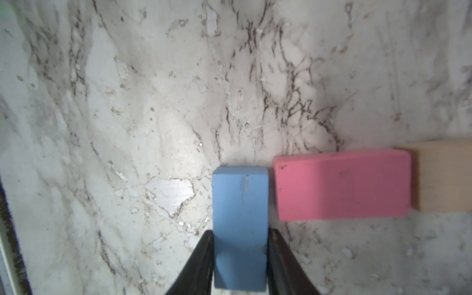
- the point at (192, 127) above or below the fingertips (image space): above
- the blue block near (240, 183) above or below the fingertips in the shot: above
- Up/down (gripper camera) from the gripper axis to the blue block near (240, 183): up
